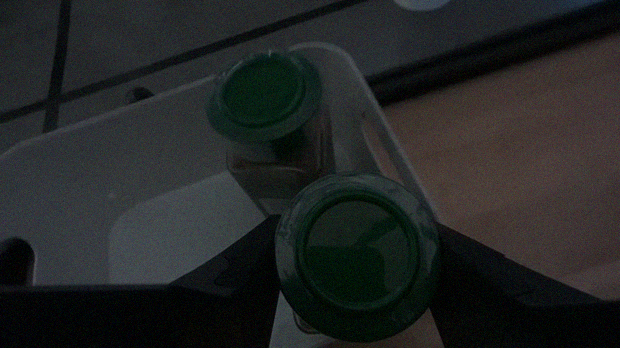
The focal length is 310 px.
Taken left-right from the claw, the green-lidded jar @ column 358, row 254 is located 0.2cm to the right.
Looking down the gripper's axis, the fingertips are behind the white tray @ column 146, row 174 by 9.9cm.
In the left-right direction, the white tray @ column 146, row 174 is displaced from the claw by 12.1cm to the left.
